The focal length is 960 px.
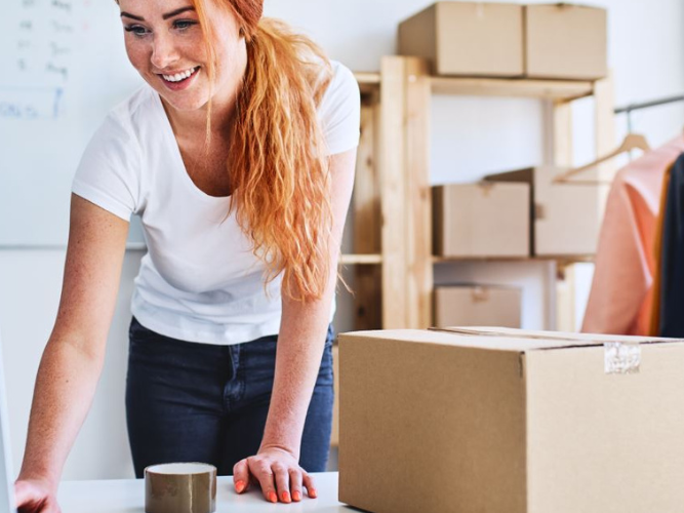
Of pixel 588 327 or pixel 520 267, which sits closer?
pixel 588 327

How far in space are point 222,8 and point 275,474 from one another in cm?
56

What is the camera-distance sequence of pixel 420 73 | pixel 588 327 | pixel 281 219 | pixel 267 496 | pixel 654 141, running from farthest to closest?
pixel 654 141 → pixel 420 73 → pixel 588 327 → pixel 281 219 → pixel 267 496

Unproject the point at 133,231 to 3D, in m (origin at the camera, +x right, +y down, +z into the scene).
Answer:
(-0.57, -0.07, 2.61)

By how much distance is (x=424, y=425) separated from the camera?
911mm

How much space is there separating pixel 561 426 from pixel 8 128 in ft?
6.90

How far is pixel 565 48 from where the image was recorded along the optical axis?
2661mm

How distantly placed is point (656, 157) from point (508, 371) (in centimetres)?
165

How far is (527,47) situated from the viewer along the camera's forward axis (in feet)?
8.56

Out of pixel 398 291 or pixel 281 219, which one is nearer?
pixel 281 219

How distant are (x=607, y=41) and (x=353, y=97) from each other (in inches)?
65.1

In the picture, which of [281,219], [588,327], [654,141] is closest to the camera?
[281,219]

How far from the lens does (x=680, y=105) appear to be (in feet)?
10.4

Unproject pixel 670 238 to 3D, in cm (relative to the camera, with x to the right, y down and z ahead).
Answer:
(69, -4, 208)

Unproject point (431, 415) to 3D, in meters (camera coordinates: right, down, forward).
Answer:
(0.08, 0.15, 0.90)

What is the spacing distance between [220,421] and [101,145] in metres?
0.46

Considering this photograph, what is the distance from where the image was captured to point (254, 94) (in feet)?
4.17

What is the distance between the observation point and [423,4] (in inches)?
115

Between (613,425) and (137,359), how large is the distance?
2.75ft

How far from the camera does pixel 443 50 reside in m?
2.55

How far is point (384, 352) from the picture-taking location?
97 centimetres

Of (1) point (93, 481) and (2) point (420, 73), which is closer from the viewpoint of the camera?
(1) point (93, 481)

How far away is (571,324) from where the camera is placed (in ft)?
9.71
